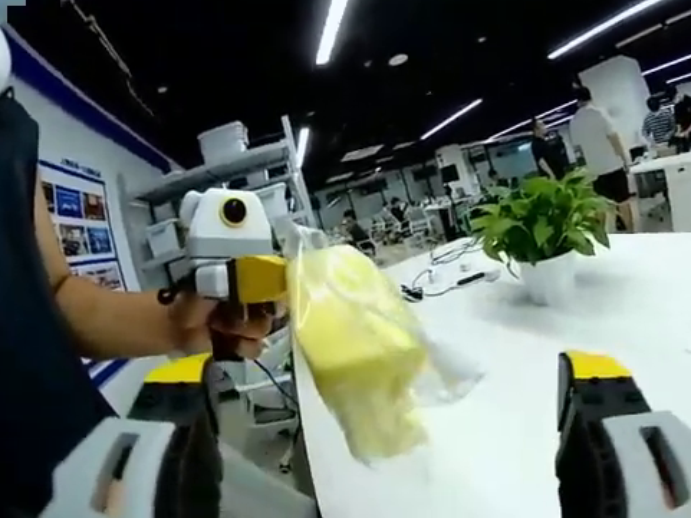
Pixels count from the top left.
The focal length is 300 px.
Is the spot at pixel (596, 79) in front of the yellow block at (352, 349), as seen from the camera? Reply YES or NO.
NO
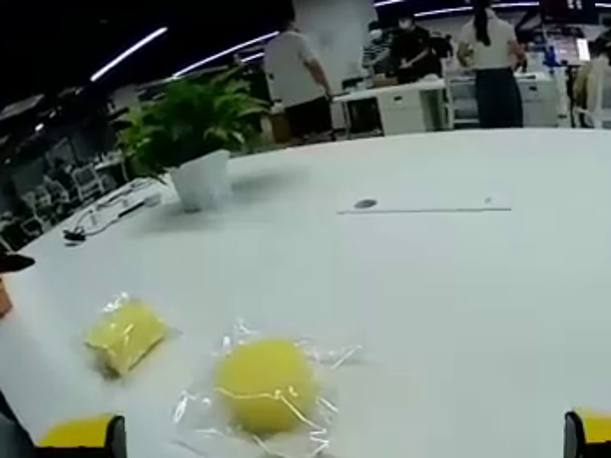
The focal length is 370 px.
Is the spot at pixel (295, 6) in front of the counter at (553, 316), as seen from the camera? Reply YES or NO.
NO
